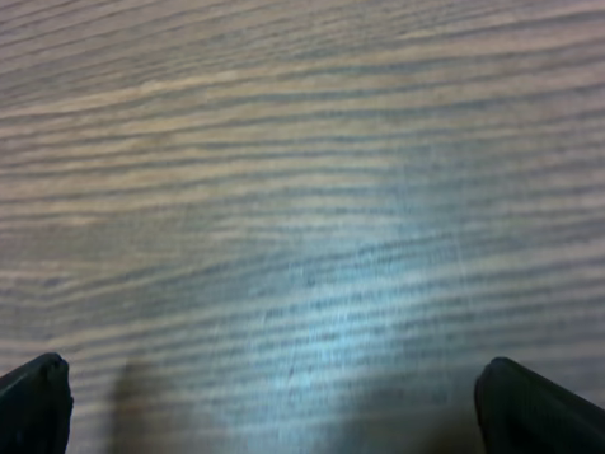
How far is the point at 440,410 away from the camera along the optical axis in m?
0.10

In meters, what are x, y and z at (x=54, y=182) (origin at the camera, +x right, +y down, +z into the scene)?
(-0.089, -0.016, 0.143)

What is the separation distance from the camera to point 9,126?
15.6 centimetres

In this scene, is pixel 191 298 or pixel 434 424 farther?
pixel 191 298

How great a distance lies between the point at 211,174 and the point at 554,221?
100 millimetres

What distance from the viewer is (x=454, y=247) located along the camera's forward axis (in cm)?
11.4

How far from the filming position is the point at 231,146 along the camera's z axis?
13.6 centimetres

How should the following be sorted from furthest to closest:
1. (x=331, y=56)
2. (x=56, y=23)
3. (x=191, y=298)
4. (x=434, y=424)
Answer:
(x=56, y=23) > (x=331, y=56) > (x=191, y=298) > (x=434, y=424)

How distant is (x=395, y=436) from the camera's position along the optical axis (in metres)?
0.10

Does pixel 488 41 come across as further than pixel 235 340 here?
Yes

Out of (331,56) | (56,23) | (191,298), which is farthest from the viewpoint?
(56,23)

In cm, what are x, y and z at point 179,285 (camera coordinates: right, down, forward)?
(-3.7, 1.7, 12.2)

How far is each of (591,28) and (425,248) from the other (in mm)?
90

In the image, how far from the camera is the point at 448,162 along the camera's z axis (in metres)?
0.12

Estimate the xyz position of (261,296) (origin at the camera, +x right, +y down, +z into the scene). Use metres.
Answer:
(-0.012, 0.020, 0.117)

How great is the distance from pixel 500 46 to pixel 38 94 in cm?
17.1

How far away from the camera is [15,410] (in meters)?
0.07

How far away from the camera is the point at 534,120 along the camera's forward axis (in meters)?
0.12

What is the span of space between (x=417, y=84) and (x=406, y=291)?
68 millimetres

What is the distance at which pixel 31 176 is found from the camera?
5.73 inches

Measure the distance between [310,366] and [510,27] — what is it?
124 mm

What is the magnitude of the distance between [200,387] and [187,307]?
2.3 centimetres
